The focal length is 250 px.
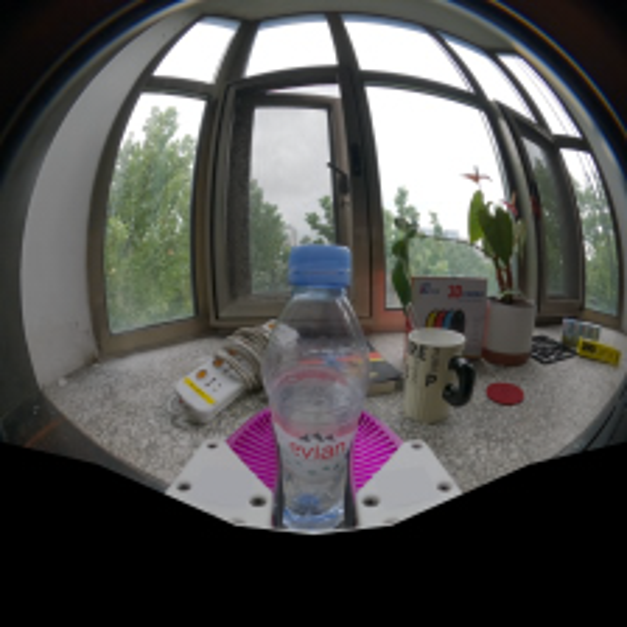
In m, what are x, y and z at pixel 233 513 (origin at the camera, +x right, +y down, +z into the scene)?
(-0.025, 0.063, 0.053)

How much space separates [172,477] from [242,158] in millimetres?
1009

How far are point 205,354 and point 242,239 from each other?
0.44 m

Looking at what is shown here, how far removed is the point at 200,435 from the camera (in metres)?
0.31

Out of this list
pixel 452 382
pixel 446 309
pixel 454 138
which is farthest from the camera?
pixel 454 138

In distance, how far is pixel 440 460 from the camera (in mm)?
231

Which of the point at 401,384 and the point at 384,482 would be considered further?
the point at 401,384

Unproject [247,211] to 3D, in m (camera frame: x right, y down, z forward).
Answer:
(-0.247, -0.379, 0.840)

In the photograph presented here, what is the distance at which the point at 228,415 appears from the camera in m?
0.37

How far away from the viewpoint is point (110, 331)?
614 millimetres

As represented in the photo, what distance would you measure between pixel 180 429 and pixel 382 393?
0.36 metres

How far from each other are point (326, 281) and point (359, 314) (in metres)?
0.69

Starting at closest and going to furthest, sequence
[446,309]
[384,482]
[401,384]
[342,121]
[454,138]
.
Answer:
1. [384,482]
2. [401,384]
3. [446,309]
4. [342,121]
5. [454,138]

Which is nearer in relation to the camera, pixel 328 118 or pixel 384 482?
pixel 384 482

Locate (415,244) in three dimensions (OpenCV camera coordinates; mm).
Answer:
(375, -249, 824)

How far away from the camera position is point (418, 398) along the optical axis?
31.9cm

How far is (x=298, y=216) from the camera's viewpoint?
0.83 meters

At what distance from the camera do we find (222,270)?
82.0 centimetres

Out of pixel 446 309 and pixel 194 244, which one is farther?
pixel 194 244

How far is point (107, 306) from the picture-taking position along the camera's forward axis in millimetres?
601

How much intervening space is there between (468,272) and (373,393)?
71.2cm

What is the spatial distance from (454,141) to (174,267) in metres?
1.27

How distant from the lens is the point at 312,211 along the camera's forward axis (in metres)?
0.83
